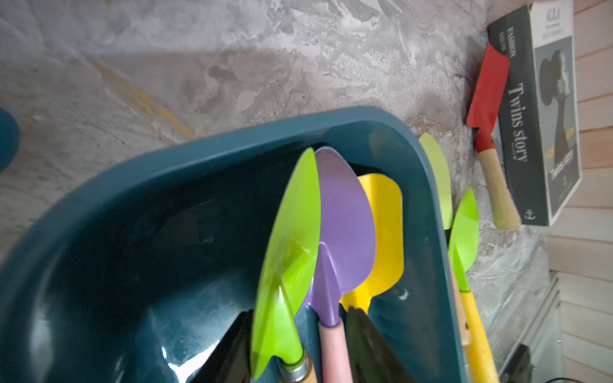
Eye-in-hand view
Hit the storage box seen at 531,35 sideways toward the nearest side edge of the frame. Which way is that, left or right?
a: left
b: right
b
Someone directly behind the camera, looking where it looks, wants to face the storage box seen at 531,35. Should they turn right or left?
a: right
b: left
a
